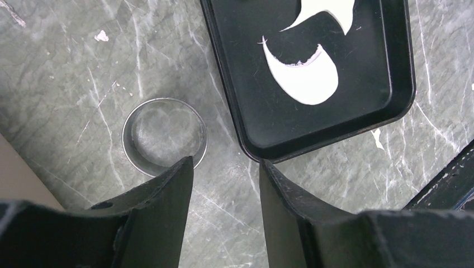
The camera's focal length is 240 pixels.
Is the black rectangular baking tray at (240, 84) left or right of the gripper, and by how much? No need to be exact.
10 millimeters to the right, more or less.
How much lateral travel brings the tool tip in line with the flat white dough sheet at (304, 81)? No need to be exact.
Roughly 88 millimeters to the right.
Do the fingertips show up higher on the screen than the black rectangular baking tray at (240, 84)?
No.
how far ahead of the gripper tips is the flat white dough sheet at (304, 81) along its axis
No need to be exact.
Still 156 millimeters.
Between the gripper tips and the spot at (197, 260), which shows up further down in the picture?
In the picture, the spot at (197, 260) appears further down.
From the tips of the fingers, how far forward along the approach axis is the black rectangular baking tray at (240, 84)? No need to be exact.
That'd be 141 millimeters.
